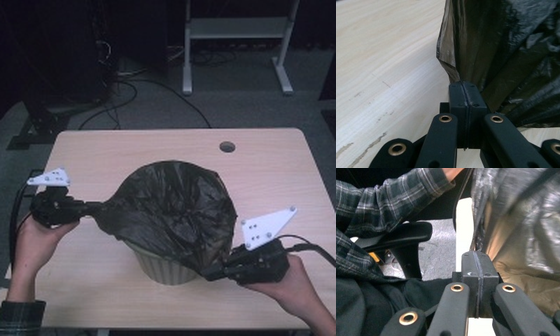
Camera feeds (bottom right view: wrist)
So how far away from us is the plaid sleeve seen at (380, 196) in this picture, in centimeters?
40 cm
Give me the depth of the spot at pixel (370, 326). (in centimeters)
28 cm
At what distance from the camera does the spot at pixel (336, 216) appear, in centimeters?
37 cm
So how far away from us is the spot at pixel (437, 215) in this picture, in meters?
1.40 m
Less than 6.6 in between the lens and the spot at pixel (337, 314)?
Nope
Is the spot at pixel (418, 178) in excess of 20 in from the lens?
Nope
